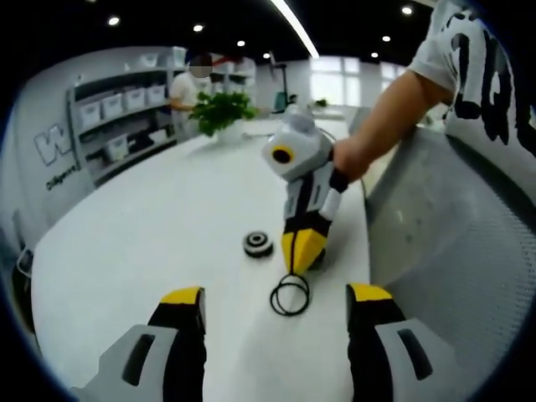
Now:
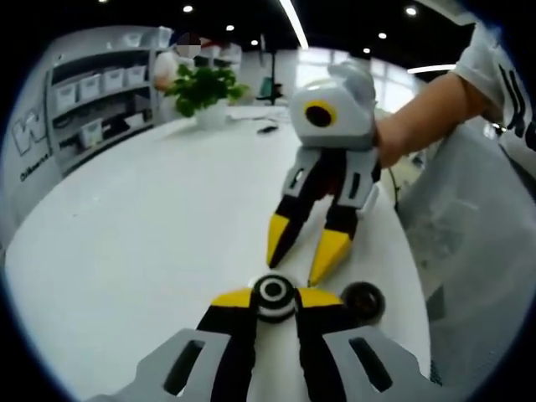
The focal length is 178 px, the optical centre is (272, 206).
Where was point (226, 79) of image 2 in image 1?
[239, 103]
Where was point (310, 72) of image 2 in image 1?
[323, 81]
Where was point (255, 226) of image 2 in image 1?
[256, 213]
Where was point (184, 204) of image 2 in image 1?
[211, 202]
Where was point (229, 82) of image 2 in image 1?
[241, 106]
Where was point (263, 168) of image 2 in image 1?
[267, 177]
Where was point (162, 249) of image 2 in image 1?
[196, 227]
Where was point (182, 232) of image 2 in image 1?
[209, 218]
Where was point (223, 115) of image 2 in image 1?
[239, 133]
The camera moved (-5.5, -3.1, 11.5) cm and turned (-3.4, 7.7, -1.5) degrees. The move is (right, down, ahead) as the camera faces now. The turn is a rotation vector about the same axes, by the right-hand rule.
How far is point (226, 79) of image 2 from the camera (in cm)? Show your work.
Match in image 1: (239, 103)
Lens distortion: too large to triangulate
Depth by eye ≈ 55.7 cm
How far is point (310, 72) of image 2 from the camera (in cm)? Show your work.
Match in image 1: (323, 81)
Lens distortion: too large to triangulate
Depth by eye ≈ 366.9 cm
